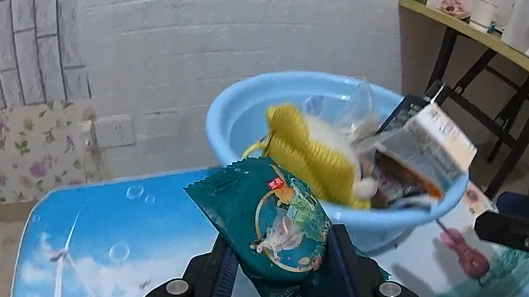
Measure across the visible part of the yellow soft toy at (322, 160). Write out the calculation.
Actual size ≈ 7.9 cm
Edge pixels: (269, 130), (375, 190)
Size in pixels = √((375 − 269)² + (190 − 130)²) = 122 px
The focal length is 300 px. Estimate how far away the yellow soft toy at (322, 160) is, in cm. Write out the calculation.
Distance from the camera = focal length × actual size ÷ size in pixels = 300 × 7.9 ÷ 122 = 19.4 cm
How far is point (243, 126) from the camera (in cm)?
30.9
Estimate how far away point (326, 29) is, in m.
0.764
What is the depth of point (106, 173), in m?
0.804
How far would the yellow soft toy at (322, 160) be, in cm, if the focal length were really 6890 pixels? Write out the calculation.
Distance from the camera = focal length × actual size ÷ size in pixels = 6890 × 7.9 ÷ 122 = 446.2 cm
